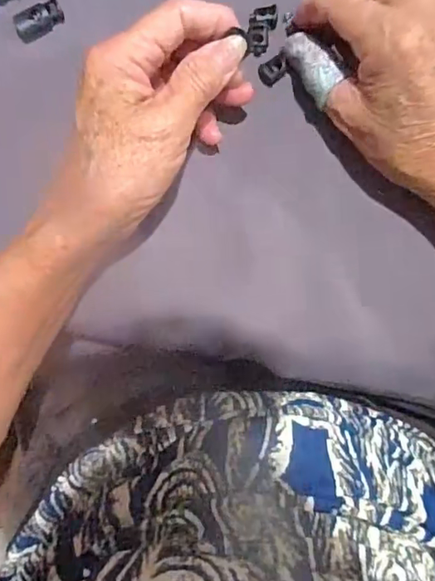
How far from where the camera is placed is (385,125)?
25.2cm

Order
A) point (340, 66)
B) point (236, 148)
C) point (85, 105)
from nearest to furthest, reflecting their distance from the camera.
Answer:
point (85, 105), point (340, 66), point (236, 148)

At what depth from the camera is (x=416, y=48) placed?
0.230 m

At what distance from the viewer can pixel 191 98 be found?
0.232 m

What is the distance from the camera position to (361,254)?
30.4 cm

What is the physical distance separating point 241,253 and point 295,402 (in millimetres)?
97

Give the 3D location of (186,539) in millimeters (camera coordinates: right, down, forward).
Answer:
(-15, 121, 263)

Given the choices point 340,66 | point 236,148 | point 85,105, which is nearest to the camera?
point 85,105

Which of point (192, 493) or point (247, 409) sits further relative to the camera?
point (247, 409)

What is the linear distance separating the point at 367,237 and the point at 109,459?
207 millimetres

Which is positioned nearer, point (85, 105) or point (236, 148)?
point (85, 105)

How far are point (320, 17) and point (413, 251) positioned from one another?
13.8 centimetres

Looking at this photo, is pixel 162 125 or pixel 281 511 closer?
pixel 162 125

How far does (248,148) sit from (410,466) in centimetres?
21.0

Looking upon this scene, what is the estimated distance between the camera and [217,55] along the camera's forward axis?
240 millimetres

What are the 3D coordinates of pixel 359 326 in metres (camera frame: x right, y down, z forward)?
(0.083, 0.020, 0.306)

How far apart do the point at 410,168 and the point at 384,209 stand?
0.140 feet

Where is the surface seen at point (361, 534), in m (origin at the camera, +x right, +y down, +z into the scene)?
(0.070, 0.118, 0.264)

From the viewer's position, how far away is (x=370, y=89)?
0.250m

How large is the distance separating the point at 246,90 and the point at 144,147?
0.077m

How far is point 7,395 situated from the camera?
11.00 inches

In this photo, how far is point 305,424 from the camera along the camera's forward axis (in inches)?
12.43

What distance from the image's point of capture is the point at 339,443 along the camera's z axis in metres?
0.311
